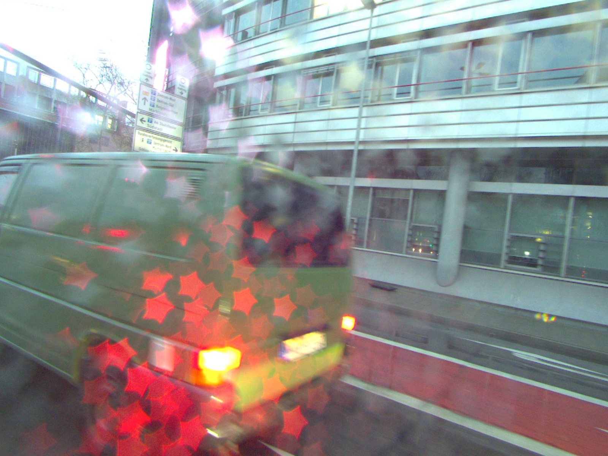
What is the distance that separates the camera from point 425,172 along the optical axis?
41.0 ft

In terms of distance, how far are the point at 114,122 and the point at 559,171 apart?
54.4 ft

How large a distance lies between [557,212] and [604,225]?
44.7 inches

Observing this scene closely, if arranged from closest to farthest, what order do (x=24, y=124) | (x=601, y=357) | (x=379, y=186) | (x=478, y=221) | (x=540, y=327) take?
(x=601, y=357), (x=540, y=327), (x=478, y=221), (x=379, y=186), (x=24, y=124)

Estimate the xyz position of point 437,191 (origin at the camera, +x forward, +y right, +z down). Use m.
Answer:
(12.16, 4.38, -1.14)

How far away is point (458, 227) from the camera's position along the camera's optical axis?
433 inches

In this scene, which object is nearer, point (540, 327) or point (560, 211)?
point (540, 327)

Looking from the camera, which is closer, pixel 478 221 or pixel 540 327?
pixel 540 327

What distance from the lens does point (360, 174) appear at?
45.7 ft

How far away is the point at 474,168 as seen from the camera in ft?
38.2

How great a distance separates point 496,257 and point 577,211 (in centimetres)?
241

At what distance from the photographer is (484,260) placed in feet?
36.9

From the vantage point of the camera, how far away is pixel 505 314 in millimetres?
9509

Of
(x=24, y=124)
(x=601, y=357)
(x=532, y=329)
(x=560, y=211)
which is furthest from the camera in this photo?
(x=24, y=124)

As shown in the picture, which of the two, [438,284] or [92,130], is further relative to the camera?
[92,130]

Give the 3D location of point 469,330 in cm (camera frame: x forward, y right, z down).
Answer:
(793, 358, 214)

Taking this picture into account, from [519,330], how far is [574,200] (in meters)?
4.41

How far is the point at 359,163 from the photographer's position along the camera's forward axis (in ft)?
45.7

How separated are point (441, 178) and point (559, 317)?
5.15m

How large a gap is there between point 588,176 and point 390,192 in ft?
18.9

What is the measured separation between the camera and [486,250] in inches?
443

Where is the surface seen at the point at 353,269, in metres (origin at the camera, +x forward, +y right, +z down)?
(3.16, 0.42, 0.34)

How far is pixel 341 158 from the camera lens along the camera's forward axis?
569 inches
